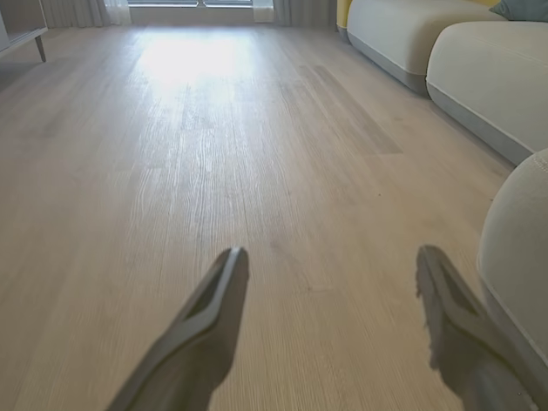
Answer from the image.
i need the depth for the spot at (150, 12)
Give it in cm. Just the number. 333.3
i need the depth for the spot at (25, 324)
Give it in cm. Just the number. 81.4
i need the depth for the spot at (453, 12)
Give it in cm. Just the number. 168.9
